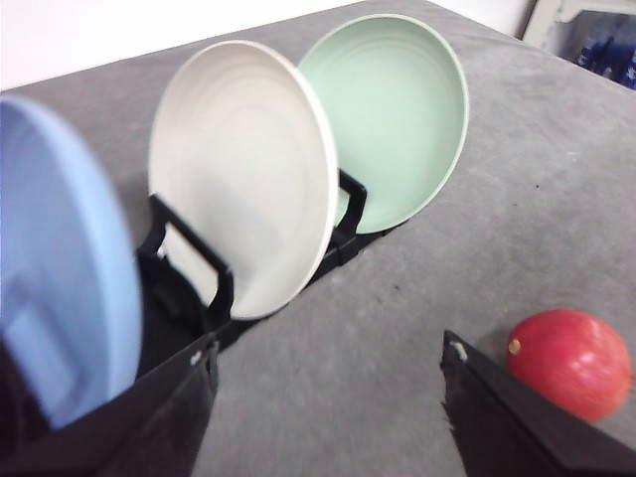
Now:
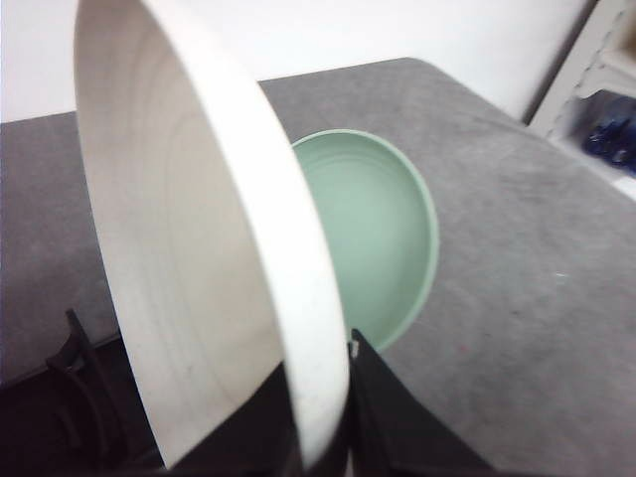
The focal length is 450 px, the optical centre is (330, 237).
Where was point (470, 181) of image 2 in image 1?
[475, 88]
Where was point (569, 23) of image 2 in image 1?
out of view
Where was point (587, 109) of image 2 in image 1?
[571, 34]
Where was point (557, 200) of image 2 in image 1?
[559, 95]
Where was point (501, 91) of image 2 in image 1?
[485, 24]
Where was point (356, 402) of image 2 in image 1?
on the gripper
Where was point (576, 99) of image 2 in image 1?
[560, 24]
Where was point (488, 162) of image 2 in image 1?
[488, 71]
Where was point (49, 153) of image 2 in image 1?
[82, 102]
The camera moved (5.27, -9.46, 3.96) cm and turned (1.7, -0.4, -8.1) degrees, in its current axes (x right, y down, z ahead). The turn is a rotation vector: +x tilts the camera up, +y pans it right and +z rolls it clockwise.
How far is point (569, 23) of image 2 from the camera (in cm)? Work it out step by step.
Same point in image 1: out of view, so can't triangulate
Depth by eye ≈ 124.7 cm
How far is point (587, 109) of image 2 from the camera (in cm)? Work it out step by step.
Same point in image 1: (571, 34)
Lens distortion: small
Without the rotation = (571, 34) rotated by (-1.7, 0.4, 8.1) degrees = (597, 85)
Shift in y = 85 - 109 = -24 px
Pixels from centre = 85 - 237 = -152 px
Depth = (focal length × move down - pixels from centre × move ahead) / shift = (450 × (-9.46) - (-152) × 3.96) / (-24) = (-4257 - (-601.92)) / (-24) = -3655.08 / (-24) = 152.3 cm
